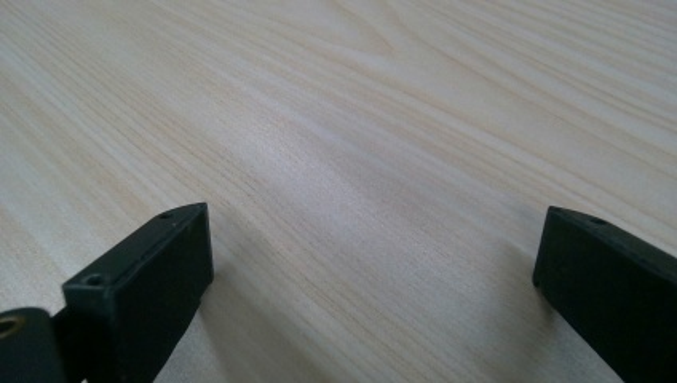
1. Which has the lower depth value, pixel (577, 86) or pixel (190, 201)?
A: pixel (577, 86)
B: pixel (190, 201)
B
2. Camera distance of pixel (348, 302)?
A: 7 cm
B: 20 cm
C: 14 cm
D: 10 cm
D
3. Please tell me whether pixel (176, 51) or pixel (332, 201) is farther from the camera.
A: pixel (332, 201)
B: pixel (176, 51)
B
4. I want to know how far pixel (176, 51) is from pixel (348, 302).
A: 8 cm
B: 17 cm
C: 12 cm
C
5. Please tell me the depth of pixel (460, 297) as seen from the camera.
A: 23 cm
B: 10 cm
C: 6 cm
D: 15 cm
B
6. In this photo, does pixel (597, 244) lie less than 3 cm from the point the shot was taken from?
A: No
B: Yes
A
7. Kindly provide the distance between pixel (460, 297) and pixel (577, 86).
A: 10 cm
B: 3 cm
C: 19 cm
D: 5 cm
A
